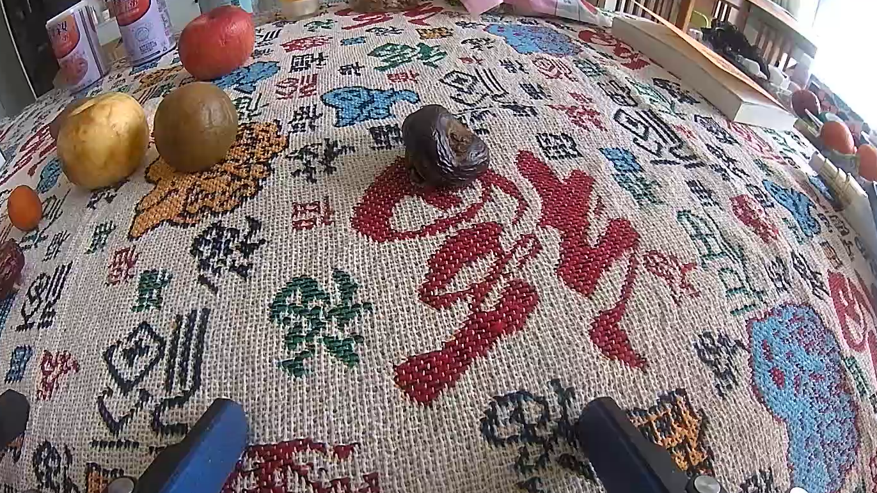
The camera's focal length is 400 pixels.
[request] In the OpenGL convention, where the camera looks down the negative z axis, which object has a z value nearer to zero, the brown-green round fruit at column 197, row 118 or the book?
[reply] The brown-green round fruit
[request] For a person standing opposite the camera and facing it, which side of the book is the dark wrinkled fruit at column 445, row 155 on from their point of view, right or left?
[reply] Right
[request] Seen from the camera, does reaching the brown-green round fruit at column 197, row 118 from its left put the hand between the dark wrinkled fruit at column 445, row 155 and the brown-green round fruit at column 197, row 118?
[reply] No
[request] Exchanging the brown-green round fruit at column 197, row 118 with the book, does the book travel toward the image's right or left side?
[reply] Left
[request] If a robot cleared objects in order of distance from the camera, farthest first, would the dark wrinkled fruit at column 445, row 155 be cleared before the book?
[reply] No
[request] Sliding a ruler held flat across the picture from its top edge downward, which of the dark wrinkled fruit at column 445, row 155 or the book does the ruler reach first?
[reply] The book
